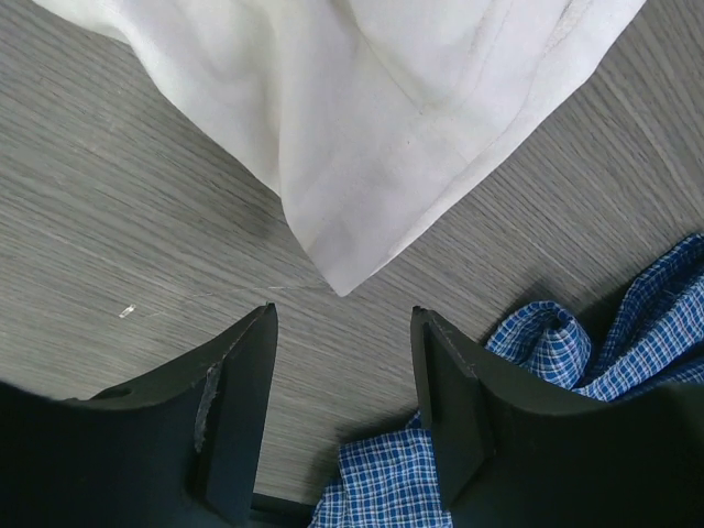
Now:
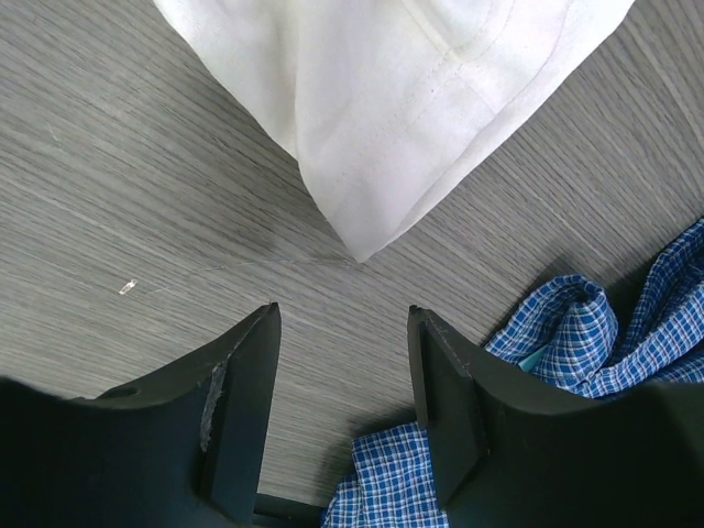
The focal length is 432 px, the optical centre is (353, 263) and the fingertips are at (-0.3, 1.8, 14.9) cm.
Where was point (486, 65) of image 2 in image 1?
[460, 119]
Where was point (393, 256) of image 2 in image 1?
[376, 283]
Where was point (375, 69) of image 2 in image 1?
[355, 123]
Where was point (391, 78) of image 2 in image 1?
[369, 131]
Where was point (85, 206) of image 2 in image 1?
[86, 240]
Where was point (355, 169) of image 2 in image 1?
[337, 214]
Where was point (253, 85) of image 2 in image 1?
[240, 140]
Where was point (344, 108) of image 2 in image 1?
[326, 159]
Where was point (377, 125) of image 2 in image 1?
[357, 175]
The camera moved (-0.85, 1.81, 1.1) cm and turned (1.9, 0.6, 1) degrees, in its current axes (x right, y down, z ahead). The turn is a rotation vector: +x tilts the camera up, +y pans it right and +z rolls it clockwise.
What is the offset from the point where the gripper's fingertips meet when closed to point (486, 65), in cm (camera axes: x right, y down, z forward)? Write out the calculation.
Match in image 1: (460, 119)
Lens distortion: small
Corrected for the turn = (460, 119) rotated by (-1.9, -0.6, -1) degrees = (452, 133)
Disparity in y = 133 - 65 = 68 px
Pixels from centre = 133 - 263 = -130 px
Depth = (focal length * move down - pixels from centre * move ahead) / disparity = (432 * 1.81 - (-130) * 1.1) / 68 = (781.92 - (-143)) / 68 = 924.92 / 68 = 13.6 cm
Right of the camera = (x - centre x) * depth / focal length = (486 - 353) * 13.6 / 432 = 4.2 cm
Down from the camera = (y - centre y) * depth / focal length = (65 - 263) * 13.6 / 432 = -6.2 cm
From the fingertips = (right, down, depth) - fingertips = (4.2, -6.2, 13.6) - (-0.3, 1.8, 14.9) = (4.5, -8.0, -1.3) cm
Would closing now pinch that exact spot? no
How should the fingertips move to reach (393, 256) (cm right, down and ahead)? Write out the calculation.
Match in image 1: (376, 283)
Lens distortion: small
Corrected for the turn = (376, 283) rotated by (-1.9, -0.6, -1) degrees = (372, 297)
Disparity in y = 297 - 256 = 41 px
Pixels from centre = 297 - 263 = 34 px
Depth = (focal length * move down - pixels from centre * move ahead) / disparity = (432 * 1.81 - 34 * 1.1) / 41 = (781.92 - 37.4) / 41 = 744.52 / 41 = 18.2 cm
Right of the camera = (x - centre x) * depth / focal length = (393 - 353) * 18.2 / 432 = 1.7 cm
Down from the camera = (y - centre y) * depth / focal length = (256 - 263) * 18.2 / 432 = -0.3 cm
From the fingertips = (right, down, depth) - fingertips = (1.7, -0.3, 18.2) - (-0.3, 1.8, 14.9) = (2.0, -2.1, 3.3) cm
Would closing now pinch that exact spot? no
